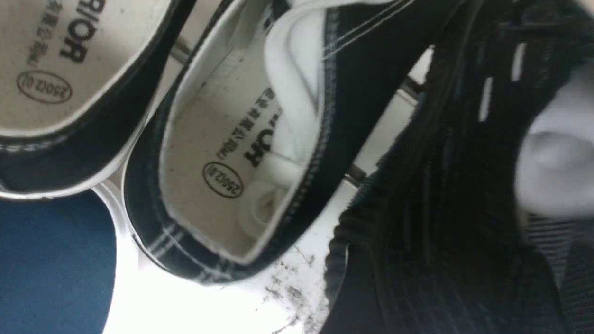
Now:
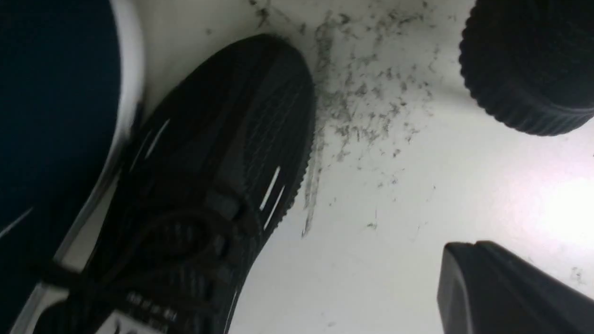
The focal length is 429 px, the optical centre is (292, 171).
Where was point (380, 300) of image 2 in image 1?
out of view
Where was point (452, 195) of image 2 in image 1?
out of view
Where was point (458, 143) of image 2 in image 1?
out of view
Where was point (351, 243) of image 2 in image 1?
out of view
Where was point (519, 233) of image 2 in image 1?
out of view
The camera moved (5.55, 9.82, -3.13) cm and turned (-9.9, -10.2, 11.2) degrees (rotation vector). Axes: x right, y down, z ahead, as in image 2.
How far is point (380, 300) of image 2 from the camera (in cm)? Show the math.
Same point in image 1: out of view, so can't triangulate
Depth by eye ≈ 30.2 cm
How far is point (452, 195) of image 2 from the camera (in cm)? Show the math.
Same point in image 1: out of view, so can't triangulate
Depth by eye ≈ 31.3 cm
